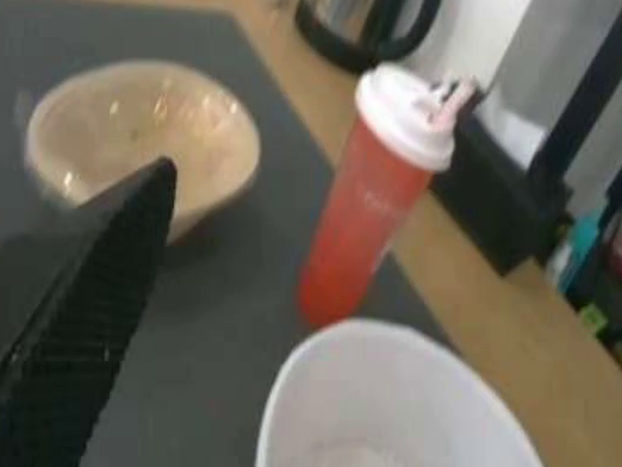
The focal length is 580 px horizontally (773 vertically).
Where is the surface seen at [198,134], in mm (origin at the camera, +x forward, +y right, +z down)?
(580, -110, -75)

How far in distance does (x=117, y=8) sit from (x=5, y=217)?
12.58 inches

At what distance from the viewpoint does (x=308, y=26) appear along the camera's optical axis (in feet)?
2.97

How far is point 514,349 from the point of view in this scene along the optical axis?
0.68 m

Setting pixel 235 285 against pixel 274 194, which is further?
pixel 274 194

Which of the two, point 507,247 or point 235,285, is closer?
point 235,285

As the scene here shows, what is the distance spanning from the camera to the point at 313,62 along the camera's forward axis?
89.0cm

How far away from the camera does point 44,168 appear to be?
1.535 ft

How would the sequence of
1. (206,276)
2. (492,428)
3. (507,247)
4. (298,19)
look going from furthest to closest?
(298,19), (507,247), (206,276), (492,428)

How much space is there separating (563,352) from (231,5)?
0.60 m

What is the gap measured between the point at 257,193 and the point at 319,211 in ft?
0.25

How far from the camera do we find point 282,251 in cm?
60.4

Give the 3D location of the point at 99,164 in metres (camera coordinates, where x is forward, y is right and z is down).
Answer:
(0.535, -0.188, -0.047)

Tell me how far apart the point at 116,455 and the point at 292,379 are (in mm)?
126

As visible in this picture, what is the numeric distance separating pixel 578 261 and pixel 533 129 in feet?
1.19

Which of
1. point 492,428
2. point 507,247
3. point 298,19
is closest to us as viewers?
point 492,428

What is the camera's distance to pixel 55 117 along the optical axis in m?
0.49

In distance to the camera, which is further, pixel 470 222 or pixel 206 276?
pixel 470 222

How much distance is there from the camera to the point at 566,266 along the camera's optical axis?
1044mm

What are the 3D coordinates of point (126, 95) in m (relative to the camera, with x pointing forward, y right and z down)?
(0.551, -0.170, -0.097)

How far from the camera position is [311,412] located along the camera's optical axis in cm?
43.7

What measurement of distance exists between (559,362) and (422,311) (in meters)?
0.20

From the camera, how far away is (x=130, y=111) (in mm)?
555
